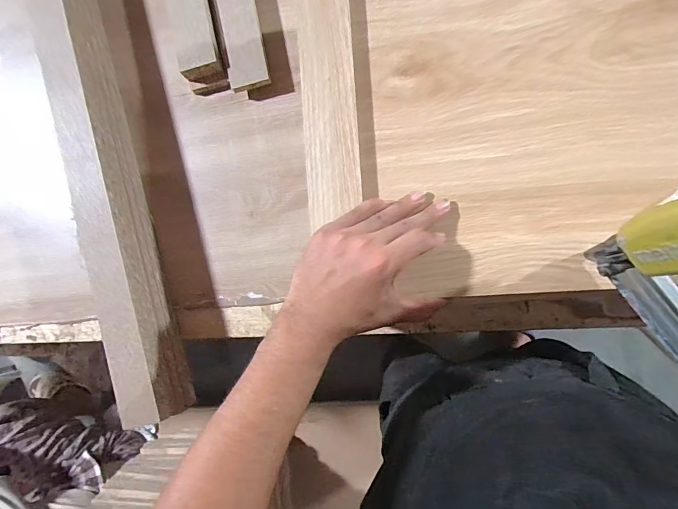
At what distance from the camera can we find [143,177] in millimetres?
608

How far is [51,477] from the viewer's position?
1121 mm

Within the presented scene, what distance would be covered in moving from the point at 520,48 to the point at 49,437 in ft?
4.735

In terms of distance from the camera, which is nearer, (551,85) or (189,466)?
(189,466)

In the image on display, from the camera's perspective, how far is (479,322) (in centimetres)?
56.0

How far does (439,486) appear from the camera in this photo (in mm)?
352

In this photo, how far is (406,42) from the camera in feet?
1.407

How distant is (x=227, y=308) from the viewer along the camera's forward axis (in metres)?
0.589

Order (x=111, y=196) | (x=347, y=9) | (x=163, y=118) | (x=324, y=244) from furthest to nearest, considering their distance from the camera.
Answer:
1. (x=163, y=118)
2. (x=111, y=196)
3. (x=347, y=9)
4. (x=324, y=244)

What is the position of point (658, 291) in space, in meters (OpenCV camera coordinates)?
(0.260, 0.030, 0.350)

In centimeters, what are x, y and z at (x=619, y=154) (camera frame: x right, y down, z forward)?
(26.6, -9.6, 40.6)

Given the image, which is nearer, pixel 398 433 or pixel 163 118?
pixel 398 433

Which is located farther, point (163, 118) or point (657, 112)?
point (163, 118)

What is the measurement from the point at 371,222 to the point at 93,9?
571 millimetres

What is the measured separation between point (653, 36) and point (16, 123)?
0.864m

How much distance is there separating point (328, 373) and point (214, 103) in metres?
0.916

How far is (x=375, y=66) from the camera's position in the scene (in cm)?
43.1

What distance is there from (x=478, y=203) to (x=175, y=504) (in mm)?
379

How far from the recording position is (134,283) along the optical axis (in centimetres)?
52.9

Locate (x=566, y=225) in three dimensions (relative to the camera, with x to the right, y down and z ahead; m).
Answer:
(0.220, -0.028, 0.411)

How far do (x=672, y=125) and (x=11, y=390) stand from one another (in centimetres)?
215.4

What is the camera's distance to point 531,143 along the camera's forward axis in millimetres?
418

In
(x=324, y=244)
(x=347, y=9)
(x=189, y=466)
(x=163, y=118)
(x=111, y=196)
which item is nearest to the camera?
(x=189, y=466)
